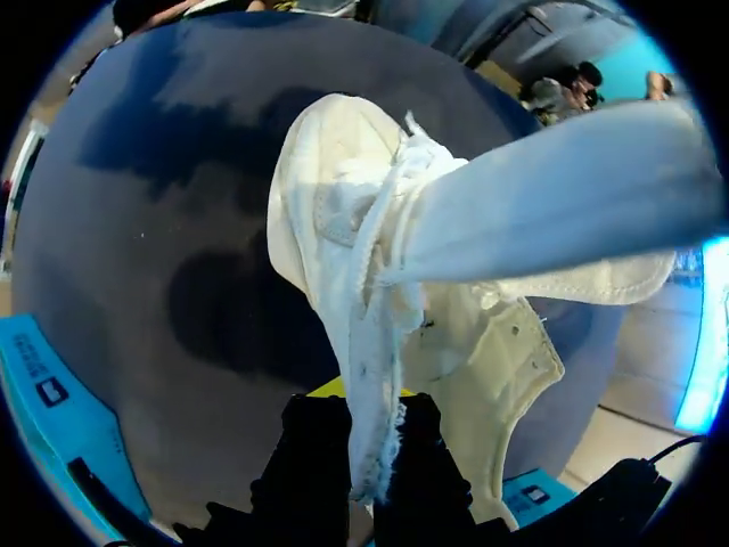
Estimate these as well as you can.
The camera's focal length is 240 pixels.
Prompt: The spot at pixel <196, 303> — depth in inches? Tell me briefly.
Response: It's 7.2 in away.

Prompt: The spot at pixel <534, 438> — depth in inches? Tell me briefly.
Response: It's 10.7 in away.

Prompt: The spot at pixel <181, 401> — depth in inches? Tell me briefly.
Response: It's 6.9 in away.

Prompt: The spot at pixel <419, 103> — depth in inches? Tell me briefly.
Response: It's 8.8 in away.

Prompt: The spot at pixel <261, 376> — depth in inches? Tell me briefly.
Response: It's 7.7 in away.

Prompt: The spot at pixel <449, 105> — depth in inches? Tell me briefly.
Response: It's 9.1 in away.

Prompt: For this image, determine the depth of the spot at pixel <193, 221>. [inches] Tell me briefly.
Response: 7.1 in.

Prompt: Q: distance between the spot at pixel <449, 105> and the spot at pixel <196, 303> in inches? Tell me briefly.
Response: The distance is about 14.1 in.

